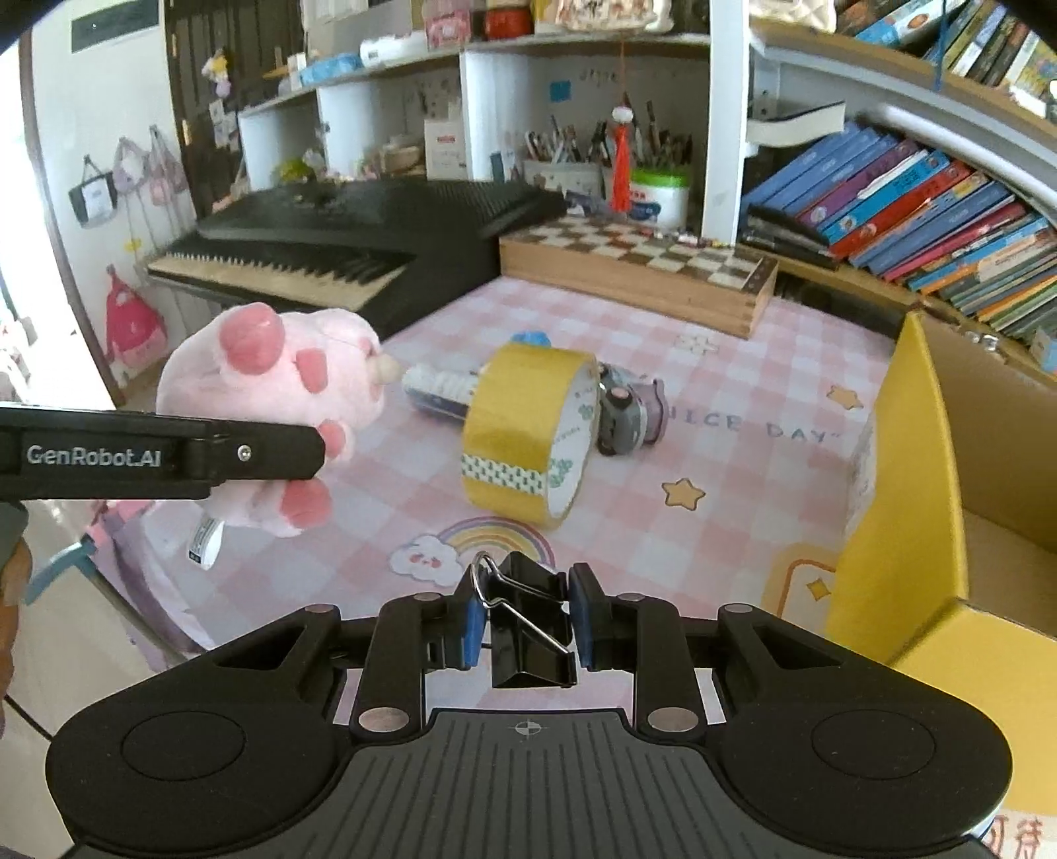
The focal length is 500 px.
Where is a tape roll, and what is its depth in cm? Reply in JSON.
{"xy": [530, 427], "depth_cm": 21.1}
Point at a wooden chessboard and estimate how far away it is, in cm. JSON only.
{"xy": [717, 287], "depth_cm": 40.7}
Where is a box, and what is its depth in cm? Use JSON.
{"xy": [945, 592], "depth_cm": 9.5}
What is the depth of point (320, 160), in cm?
90.3
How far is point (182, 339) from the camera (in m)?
1.94
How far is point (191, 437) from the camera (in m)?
0.09
